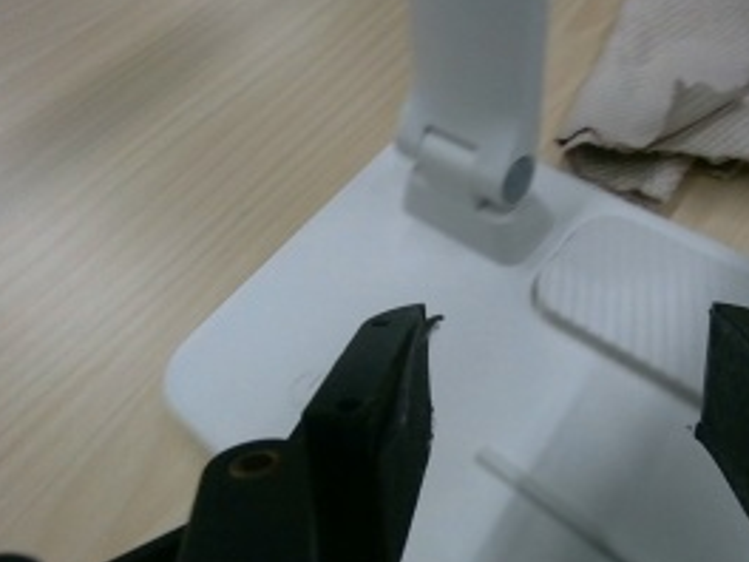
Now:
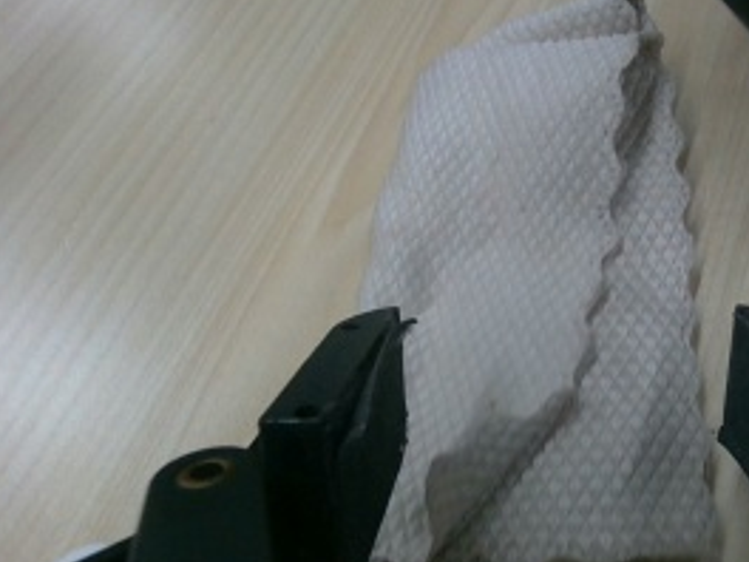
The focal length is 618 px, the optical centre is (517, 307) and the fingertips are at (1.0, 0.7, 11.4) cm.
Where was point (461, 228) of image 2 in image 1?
[674, 25]
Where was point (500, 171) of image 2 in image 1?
out of view
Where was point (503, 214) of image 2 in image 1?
[705, 20]
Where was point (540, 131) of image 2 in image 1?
out of view
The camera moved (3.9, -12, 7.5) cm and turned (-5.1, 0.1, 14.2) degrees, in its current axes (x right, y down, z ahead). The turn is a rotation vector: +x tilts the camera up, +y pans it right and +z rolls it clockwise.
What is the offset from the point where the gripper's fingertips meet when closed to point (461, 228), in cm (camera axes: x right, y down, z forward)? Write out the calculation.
Same point in image 1: (674, 25)
Lens distortion: small
Without the rotation = (674, 25) rotated by (5.1, -0.1, -14.2) degrees = (596, -76)
Disparity in y = -76 - 228 = -304 px
Pixels from centre = -76 - 307 = -383 px
Depth = (focal length * move down - pixels from centre * move ahead) / disparity = (618 * (-12) - (-383) * 7.5) / (-304) = (-7416 - (-2872.5)) / (-304) = -4543.5 / (-304) = 14.9 cm
Right of the camera = (x - centre x) * depth / focal length = (461 - 517) * 14.9 / 618 = -1.4 cm
Down from the camera = (y - centre y) * depth / focal length = (228 - 307) * 14.9 / 618 = -1.9 cm
From the fingertips = (right, down, depth) - fingertips = (-1.4, -1.9, 14.9) - (1.0, 0.7, 11.4) = (-2.4, -2.6, 3.5) cm
Would the fingertips close on that exact spot? no
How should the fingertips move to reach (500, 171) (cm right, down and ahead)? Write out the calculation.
Same point in image 1: out of view, so can't triangulate
Estimated depth ~ 14.3 cm
Right of the camera = (x - centre x) * depth / focal length = (500 - 517) * 14.3 / 618 = -0.4 cm
Down from the camera = (y - centre y) * depth / focal length = (171 - 307) * 14.3 / 618 = -3.1 cm
From the fingertips = (right, down, depth) - fingertips = (-0.4, -3.1, 14.3) - (1.0, 0.7, 11.4) = (-1.4, -3.8, 2.9) cm
Would the fingertips close on that exact spot? no
